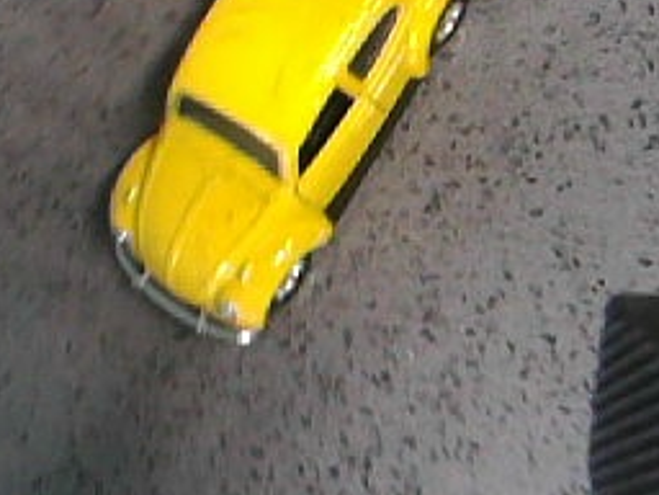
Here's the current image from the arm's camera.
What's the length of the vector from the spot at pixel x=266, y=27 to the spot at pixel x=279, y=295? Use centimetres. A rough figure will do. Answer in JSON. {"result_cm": 6}
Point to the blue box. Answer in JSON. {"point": null}
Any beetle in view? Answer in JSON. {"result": true}
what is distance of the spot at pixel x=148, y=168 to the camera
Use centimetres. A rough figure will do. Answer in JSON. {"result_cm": 29}
